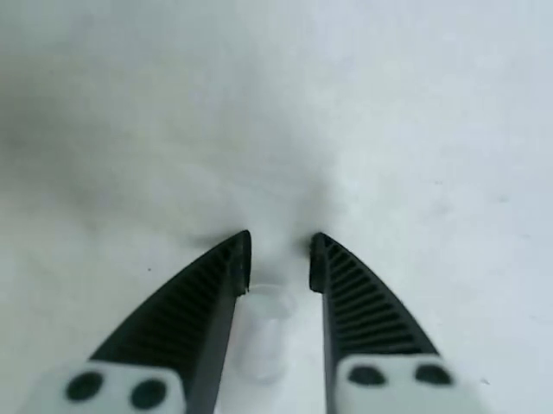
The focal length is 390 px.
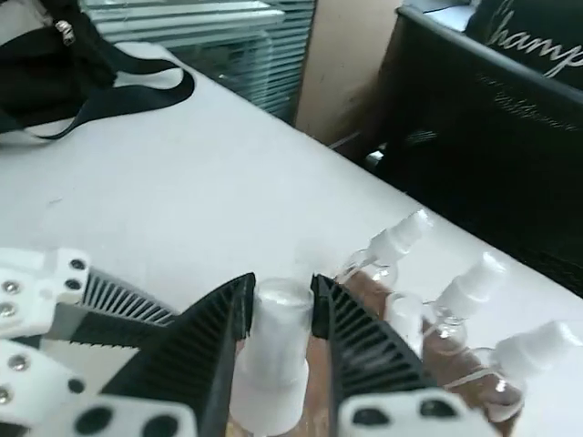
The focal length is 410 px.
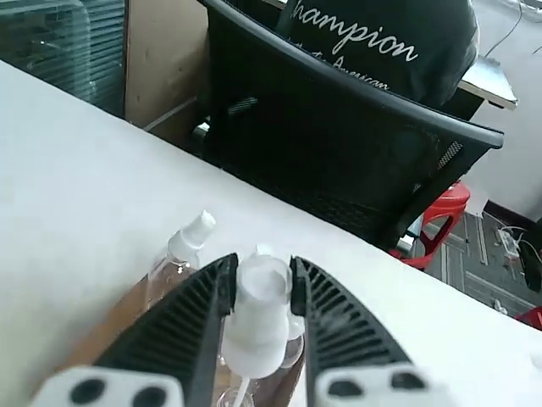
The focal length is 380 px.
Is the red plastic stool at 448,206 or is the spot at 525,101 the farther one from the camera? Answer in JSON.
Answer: {"estimate": "spot at 525,101"}
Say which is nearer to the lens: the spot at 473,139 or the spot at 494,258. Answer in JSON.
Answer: {"estimate": "spot at 473,139"}
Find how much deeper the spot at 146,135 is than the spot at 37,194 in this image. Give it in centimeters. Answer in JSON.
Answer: {"estimate_cm": 15.0}
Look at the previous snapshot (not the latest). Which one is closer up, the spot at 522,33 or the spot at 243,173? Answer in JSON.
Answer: {"estimate": "spot at 243,173"}
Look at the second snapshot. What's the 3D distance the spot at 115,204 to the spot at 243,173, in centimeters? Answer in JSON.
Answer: {"estimate_cm": 16.5}
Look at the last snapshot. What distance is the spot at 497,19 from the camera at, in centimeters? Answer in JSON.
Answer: {"estimate_cm": 216.0}
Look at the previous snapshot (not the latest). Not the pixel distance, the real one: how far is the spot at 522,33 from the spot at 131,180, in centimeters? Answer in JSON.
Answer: {"estimate_cm": 62.7}
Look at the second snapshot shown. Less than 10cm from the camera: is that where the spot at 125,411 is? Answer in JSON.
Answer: {"estimate": true}
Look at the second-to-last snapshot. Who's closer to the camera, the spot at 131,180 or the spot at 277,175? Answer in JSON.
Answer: {"estimate": "spot at 131,180"}
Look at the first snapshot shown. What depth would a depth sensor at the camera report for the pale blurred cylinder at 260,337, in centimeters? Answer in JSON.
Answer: {"estimate_cm": 16.6}
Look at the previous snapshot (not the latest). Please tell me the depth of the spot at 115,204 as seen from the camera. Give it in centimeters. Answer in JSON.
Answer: {"estimate_cm": 44.4}
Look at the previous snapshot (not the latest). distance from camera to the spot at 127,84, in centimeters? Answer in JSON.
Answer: {"estimate_cm": 61.9}
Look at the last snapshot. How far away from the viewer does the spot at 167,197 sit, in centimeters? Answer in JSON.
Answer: {"estimate_cm": 51.5}
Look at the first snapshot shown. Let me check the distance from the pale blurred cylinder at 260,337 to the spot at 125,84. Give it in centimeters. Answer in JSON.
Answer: {"estimate_cm": 11.1}
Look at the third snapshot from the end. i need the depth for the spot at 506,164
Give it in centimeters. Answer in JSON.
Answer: {"estimate_cm": 14.1}
